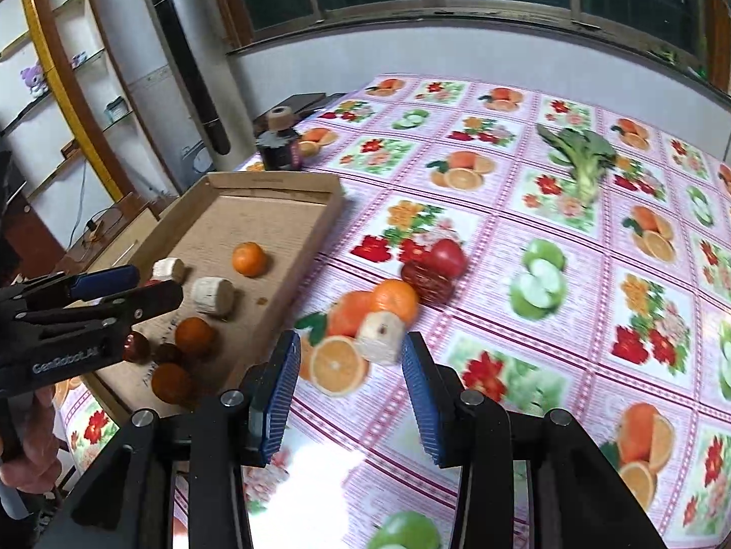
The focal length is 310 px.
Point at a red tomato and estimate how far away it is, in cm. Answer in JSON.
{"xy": [445, 256], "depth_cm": 23.5}
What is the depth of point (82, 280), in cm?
15.8
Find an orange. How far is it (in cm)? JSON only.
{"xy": [392, 295], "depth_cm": 21.5}
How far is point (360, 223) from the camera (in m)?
0.319
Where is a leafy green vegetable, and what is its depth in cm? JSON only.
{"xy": [588, 152], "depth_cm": 29.3}
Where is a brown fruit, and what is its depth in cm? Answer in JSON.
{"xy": [170, 382], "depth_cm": 19.9}
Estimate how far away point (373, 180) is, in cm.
36.5
